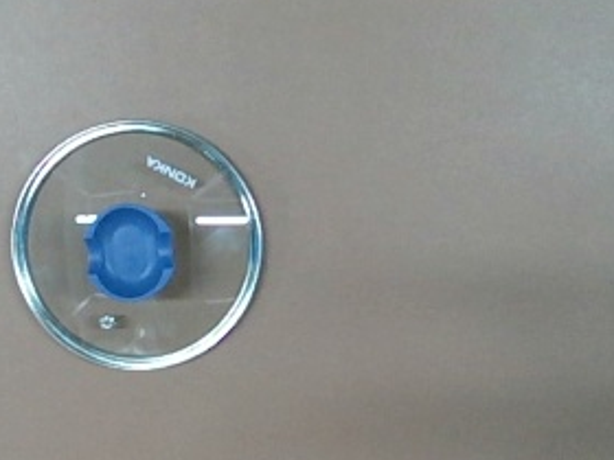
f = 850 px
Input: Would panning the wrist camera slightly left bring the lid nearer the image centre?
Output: yes
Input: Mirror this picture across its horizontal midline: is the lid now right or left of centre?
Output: left
